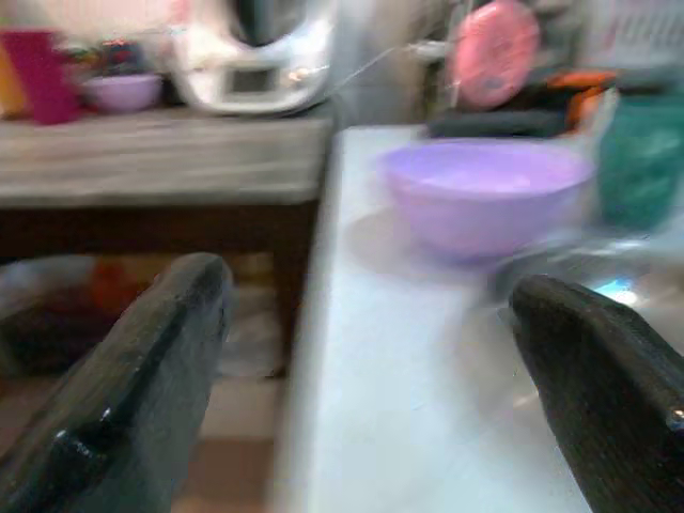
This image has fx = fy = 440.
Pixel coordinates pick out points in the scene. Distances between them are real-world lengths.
How distant is point (595,168) from point (176,39)?
Answer:
The distance is about 902 millimetres.
I need to know which of point (587,363) and point (364,309) is farther from the camera.
Answer:
Point (364,309) is the more distant one.
Identify whichever of point (595,168) and point (89,126) lies farther from the camera.
Answer:
Point (89,126) is further.
Let me know the depth of point (176,39).
Answer:
Estimated at 926 millimetres.
So how far away from us is point (82,193) in this picture?
Answer:
458 millimetres, roughly.
What distance separates point (82,193) from point (89,126)?
Answer:
Somewhere around 415 millimetres.
Compute the depth of point (141,342) in camera coordinates.
Answer:
Depth: 64 millimetres.
